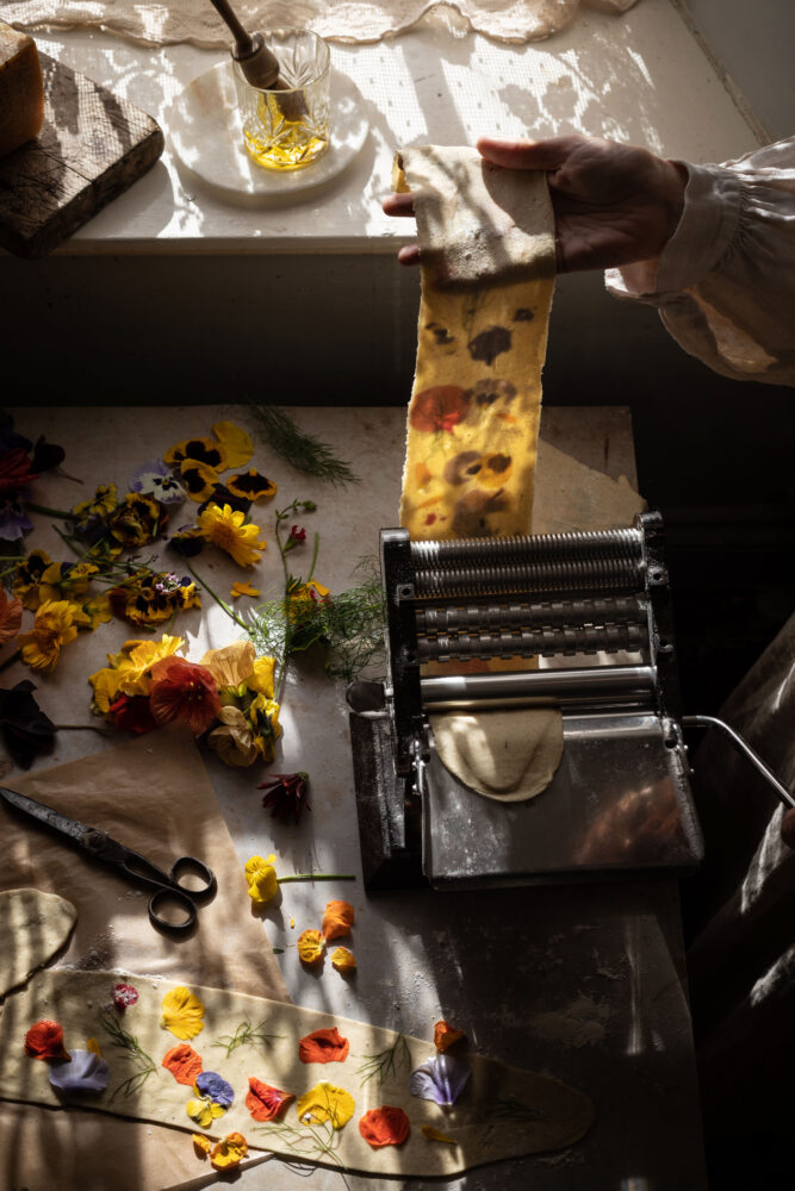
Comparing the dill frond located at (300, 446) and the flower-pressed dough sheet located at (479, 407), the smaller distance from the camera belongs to the flower-pressed dough sheet.
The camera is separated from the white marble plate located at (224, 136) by 1278 mm.
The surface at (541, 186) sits 1042 mm from the camera.
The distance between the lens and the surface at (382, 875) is 1066 mm.
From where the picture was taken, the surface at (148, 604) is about 1177 mm away.
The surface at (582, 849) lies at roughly 967 mm from the camera.
